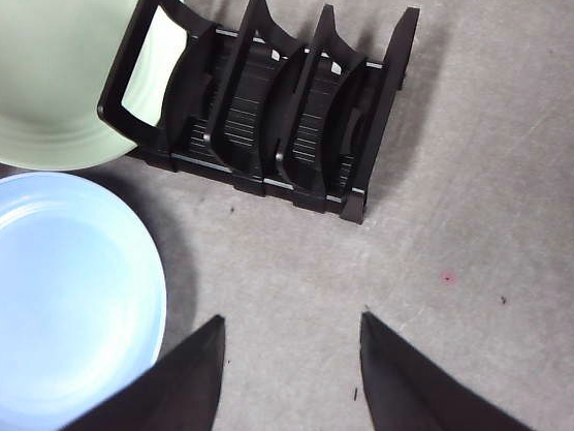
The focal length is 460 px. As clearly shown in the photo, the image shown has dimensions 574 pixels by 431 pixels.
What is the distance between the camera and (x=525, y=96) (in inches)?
13.10

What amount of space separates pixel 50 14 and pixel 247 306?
0.242 meters

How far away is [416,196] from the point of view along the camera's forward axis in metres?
0.328

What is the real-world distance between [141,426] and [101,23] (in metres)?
0.338

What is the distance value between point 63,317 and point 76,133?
131 millimetres

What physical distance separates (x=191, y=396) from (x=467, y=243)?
0.266 m

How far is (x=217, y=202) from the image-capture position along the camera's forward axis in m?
0.348

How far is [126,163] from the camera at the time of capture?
14.34 inches

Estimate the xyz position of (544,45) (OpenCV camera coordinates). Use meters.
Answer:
(0.187, -0.123, 0.339)

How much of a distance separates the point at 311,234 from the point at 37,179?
0.198 meters

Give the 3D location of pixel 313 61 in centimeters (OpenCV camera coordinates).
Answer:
(1.6, -9.3, 28.0)

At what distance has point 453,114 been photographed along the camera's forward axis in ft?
1.105

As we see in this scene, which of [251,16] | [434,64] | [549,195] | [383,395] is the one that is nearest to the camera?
[383,395]

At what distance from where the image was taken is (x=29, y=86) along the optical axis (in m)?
0.314

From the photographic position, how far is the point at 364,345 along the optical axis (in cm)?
10.7

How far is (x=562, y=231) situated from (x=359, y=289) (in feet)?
0.458

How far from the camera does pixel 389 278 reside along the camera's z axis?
0.319 metres

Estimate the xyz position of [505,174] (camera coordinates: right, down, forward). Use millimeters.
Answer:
(151, -29, 323)

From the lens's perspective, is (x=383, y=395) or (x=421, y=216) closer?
(x=383, y=395)

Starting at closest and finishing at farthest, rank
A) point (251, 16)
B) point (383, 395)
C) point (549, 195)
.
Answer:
point (383, 395), point (251, 16), point (549, 195)

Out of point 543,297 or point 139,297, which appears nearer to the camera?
point 543,297

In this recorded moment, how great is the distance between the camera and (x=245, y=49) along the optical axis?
29.5cm

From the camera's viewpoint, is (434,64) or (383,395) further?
(434,64)
